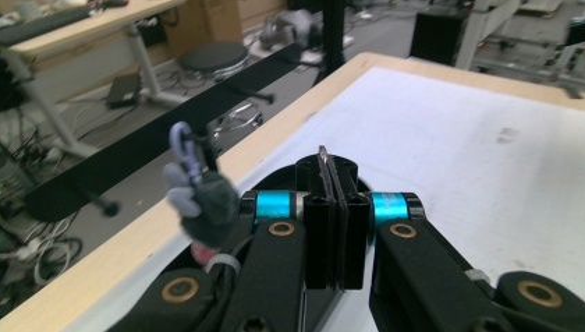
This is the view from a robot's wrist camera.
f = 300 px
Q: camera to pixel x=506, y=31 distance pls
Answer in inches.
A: The camera is 93.4in from pixel x=506, y=31.
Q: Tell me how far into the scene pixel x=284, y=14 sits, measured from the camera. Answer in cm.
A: Roughly 232.8cm from the viewpoint.
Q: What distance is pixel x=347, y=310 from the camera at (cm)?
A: Looks like 29.1cm.
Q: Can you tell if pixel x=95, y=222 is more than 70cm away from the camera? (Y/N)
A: Y.
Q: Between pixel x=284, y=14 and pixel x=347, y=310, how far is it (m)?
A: Roughly 2.424m.
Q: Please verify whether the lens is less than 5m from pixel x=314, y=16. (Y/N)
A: Y.
